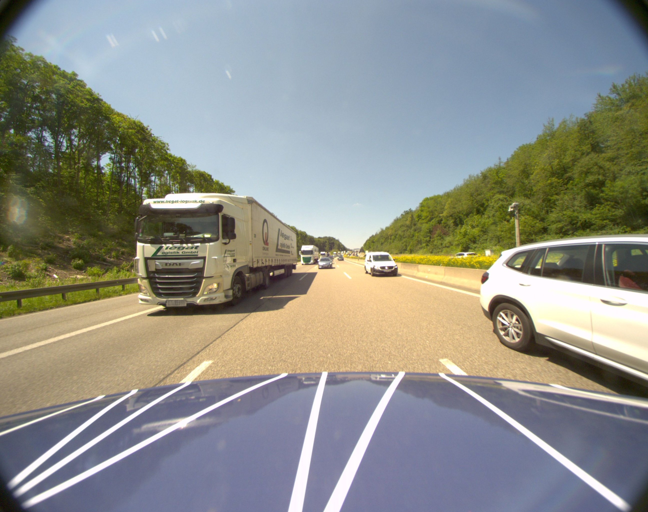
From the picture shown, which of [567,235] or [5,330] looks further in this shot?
[567,235]

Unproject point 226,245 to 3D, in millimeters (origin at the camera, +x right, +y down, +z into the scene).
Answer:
(-2966, -392, 6859)

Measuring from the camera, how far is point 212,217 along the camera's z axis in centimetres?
639

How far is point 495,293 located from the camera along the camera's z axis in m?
3.79

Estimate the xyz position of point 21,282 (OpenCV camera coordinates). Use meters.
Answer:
(-19.81, 1.55, 14.84)

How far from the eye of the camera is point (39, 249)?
20.1 metres

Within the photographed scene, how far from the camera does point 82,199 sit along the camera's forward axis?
39.0 meters

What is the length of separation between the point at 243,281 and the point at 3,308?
789 centimetres

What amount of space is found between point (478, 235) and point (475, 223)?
9.77m

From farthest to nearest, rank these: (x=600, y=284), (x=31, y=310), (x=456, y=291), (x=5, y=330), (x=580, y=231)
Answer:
(x=580, y=231) → (x=31, y=310) → (x=5, y=330) → (x=456, y=291) → (x=600, y=284)

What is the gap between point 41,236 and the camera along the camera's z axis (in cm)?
2295

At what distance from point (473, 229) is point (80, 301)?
228 feet

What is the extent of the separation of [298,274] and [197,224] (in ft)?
51.8

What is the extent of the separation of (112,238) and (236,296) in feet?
117

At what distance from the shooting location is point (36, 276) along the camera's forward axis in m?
15.4

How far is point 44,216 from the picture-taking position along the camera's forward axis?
2547 centimetres

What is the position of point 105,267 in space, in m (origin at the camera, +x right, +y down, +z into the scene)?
(-21.49, 0.87, 22.21)

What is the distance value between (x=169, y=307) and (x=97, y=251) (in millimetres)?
27431

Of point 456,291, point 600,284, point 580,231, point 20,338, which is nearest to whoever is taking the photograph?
point 600,284

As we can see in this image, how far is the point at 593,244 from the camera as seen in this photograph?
27731 millimetres

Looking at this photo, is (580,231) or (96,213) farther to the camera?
(96,213)

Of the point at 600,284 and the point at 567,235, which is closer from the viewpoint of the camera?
the point at 600,284

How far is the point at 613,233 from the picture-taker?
27.7m
